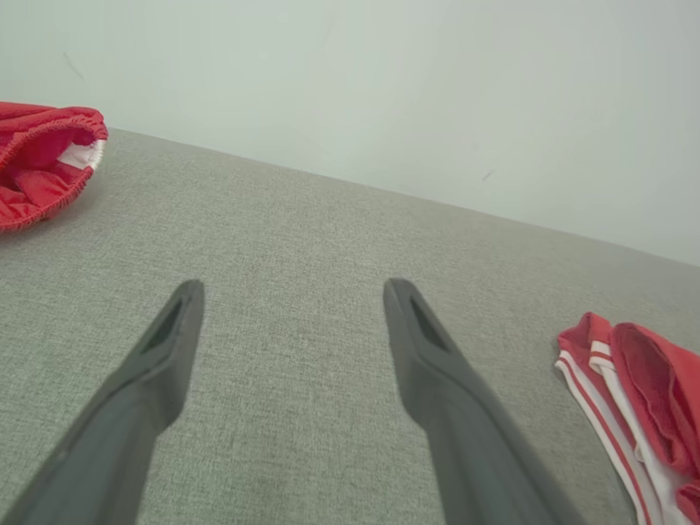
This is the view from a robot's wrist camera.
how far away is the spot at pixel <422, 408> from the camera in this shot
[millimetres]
approx. 84 mm
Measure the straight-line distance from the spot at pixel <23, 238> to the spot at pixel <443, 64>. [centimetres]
approx. 52.2 cm
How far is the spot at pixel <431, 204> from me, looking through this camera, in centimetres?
approx. 47.5 cm
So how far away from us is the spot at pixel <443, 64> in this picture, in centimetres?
approx. 58.3 cm
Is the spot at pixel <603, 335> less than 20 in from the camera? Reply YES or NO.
YES
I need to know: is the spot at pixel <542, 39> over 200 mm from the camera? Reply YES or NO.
YES
